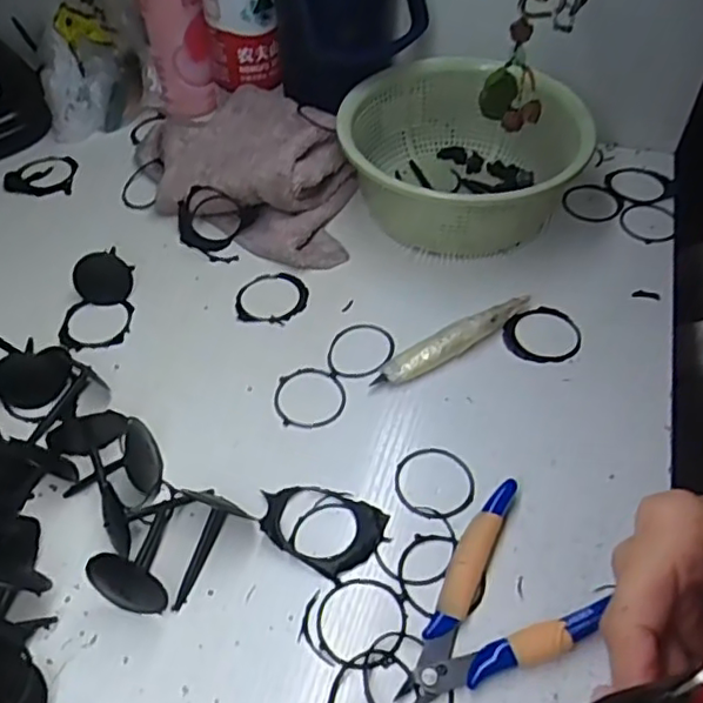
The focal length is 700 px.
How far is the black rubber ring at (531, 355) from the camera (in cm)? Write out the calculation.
Opposite edges: (502, 334), (581, 334)
Actual span: about 5.2 cm
Apparent span = 581 - 502 = 79 px
Depth = focal length * actual span / apparent span = 700 * 5.2 / 79 = 46.1 cm
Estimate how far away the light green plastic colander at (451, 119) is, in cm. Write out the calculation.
Opposite edges: (339, 143), (596, 143)
Actual span: about 19.1 cm
Apparent span = 596 - 339 = 257 px
Depth = focal length * actual span / apparent span = 700 * 19.1 / 257 = 52.0 cm
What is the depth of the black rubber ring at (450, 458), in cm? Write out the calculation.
Opposite edges: (393, 485), (475, 485)
Actual span: about 4.5 cm
Apparent span = 475 - 393 = 82 px
Depth = focal length * actual span / apparent span = 700 * 4.5 / 82 = 38.4 cm
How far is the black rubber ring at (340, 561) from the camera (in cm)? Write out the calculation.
Opposite edges: (261, 492), (383, 539)
Actual span: about 6.9 cm
Apparent span = sqrt((383 - 261)^2 + (539 - 492)^2) = 131 px
Depth = focal length * actual span / apparent span = 700 * 6.9 / 131 = 36.9 cm
